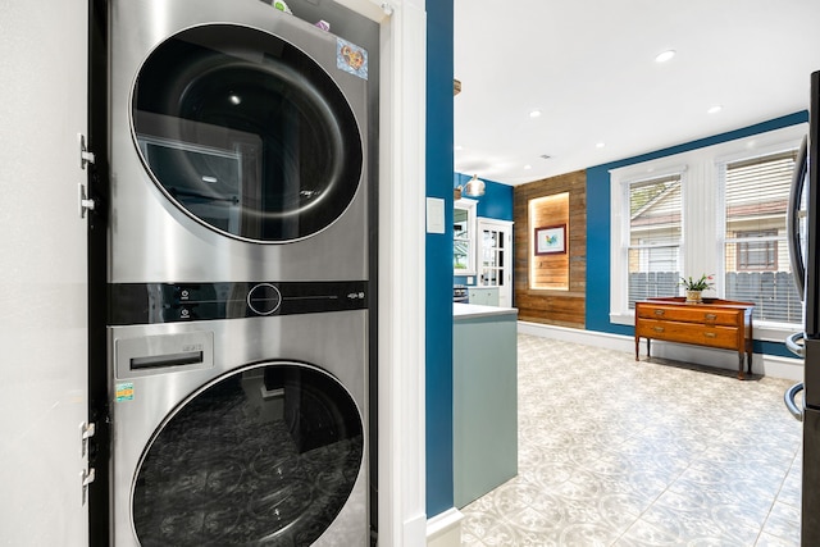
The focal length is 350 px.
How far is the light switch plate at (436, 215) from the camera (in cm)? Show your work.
Opposite edges: (435, 197), (435, 234)
Actual span ≈ 13.0 cm
Span in pixels = 234 - 197 = 37 px
Depth = focal length × actual span / span in pixels = 350 × 13.0 / 37 = 123.0 cm
